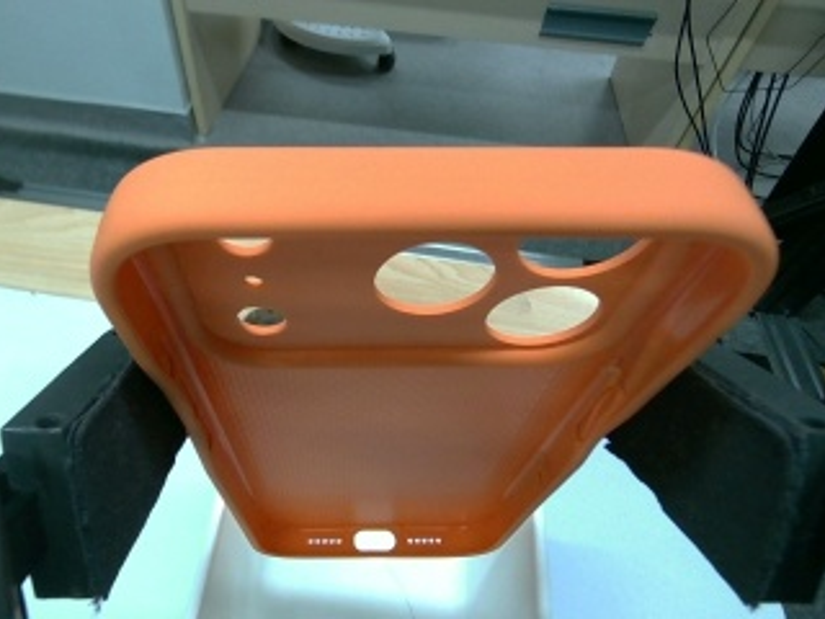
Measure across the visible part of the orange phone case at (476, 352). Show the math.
Physical size ~ 7.0 cm
Edges: (132, 352), (699, 352)
Size in pixels = 699 - 132 = 567 px
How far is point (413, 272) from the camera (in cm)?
37.6
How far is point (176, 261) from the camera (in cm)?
6.7
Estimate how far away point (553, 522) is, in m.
0.259
